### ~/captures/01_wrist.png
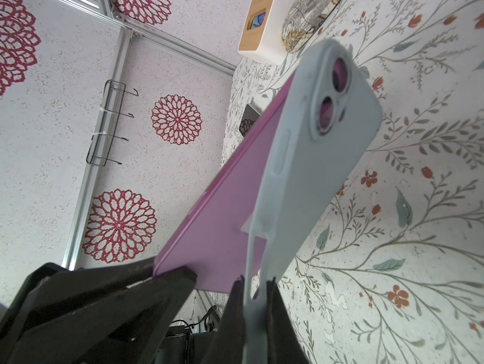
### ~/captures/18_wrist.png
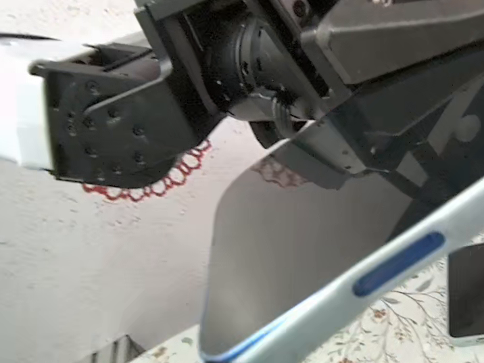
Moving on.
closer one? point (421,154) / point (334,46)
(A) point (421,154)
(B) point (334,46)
(A) point (421,154)
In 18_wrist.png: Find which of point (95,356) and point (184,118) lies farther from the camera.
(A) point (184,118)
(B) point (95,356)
(B) point (95,356)
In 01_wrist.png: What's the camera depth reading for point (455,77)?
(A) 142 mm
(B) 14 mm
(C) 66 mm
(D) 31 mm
(A) 142 mm
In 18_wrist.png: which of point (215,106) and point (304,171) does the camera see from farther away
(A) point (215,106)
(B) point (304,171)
(A) point (215,106)
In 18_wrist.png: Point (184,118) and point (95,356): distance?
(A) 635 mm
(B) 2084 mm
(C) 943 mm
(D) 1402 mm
(A) 635 mm
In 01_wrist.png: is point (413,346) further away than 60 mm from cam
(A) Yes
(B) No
(A) Yes
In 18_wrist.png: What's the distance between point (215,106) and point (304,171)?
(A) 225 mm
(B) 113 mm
(B) 113 mm
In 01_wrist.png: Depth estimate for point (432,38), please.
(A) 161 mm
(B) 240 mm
(A) 161 mm
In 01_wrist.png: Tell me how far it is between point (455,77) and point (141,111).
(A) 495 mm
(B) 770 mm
(B) 770 mm
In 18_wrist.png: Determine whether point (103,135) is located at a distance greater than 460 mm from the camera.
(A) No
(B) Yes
(A) No
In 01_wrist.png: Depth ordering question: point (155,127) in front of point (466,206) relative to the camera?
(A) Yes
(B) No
(B) No
